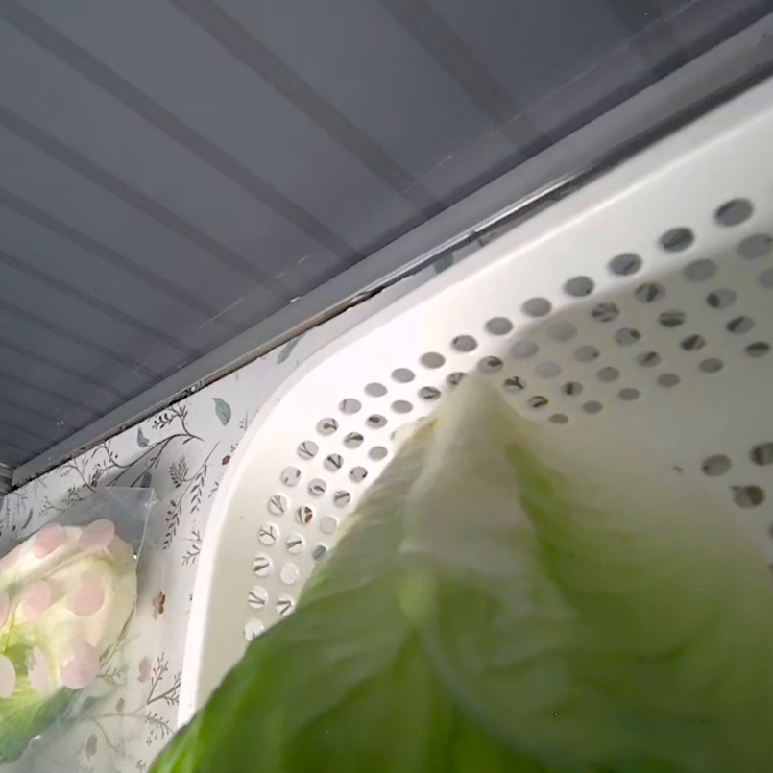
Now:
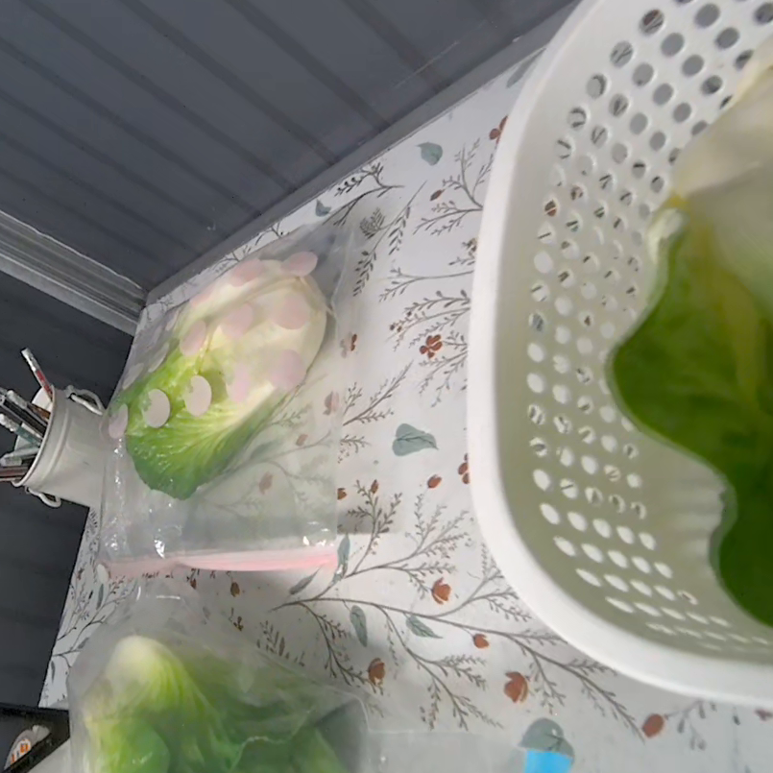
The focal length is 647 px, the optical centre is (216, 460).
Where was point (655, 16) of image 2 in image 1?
[329, 422]
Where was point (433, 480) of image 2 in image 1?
out of view
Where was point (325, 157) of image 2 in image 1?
[149, 377]
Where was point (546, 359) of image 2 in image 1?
out of view
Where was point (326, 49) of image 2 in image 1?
[122, 302]
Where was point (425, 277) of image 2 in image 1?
hidden
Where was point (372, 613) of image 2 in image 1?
out of view
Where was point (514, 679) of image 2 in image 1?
out of view
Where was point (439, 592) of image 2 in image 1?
out of view
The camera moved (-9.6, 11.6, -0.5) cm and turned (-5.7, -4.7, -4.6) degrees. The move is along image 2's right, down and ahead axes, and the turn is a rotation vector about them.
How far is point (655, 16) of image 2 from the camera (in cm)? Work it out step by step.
Same point in image 1: (329, 422)
Lens distortion: small, but non-square pixels can throw off triangulation
Depth ≈ 22.9 cm
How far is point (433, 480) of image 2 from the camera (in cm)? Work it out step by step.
Same point in image 1: out of view, so can't triangulate
Depth ≈ 34.5 cm
